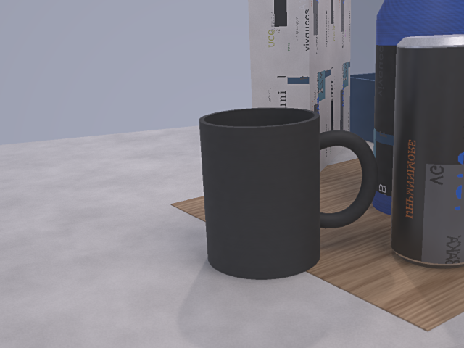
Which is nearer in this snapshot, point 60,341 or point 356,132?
point 60,341

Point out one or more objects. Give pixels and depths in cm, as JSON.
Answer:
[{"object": "can", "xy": [429, 151], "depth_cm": 30.3}]

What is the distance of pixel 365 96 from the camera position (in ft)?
2.18

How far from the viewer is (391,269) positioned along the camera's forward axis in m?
0.32

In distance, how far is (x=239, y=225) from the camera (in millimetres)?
313

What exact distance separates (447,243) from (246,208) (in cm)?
11.8

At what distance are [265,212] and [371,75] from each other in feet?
1.60

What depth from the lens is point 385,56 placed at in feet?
1.28

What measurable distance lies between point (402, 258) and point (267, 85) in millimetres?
224

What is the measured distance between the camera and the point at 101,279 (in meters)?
0.33

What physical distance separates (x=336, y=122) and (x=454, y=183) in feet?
0.97

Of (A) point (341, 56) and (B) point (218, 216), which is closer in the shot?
(B) point (218, 216)

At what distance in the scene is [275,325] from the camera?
27.2 centimetres

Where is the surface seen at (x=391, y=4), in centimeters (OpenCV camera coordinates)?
(11.3, -12.0, 38.2)

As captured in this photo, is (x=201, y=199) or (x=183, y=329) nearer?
(x=183, y=329)

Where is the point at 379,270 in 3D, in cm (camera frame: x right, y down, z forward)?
(8.9, 5.8, 32.4)

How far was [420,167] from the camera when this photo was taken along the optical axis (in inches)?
12.13

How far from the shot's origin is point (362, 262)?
0.34 meters
